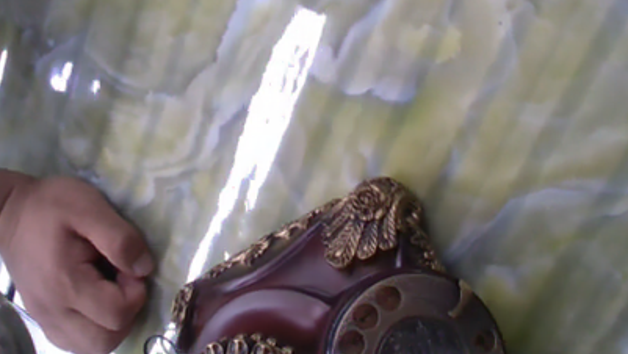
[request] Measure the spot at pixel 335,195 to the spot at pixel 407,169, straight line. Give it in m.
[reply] 0.049 meters or so.
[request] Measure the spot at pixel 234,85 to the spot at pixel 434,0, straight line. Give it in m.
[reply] 0.139 meters or so.
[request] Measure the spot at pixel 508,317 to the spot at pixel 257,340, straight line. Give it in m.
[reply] 0.135 meters or so.
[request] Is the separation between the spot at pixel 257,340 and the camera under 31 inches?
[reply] yep
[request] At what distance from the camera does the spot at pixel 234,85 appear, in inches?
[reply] Around 17.4 inches.
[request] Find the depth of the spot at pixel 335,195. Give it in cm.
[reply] 41.7 centimeters or so.
